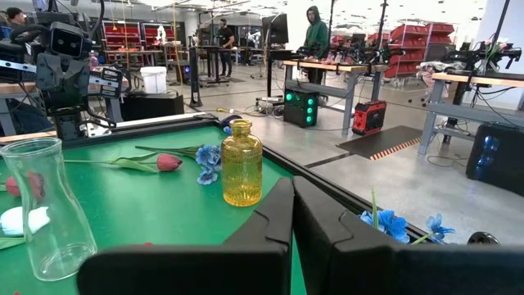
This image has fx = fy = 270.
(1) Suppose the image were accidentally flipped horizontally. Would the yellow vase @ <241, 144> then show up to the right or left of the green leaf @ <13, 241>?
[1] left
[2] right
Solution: 1
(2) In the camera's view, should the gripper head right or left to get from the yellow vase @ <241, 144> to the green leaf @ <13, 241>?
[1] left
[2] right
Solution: 1
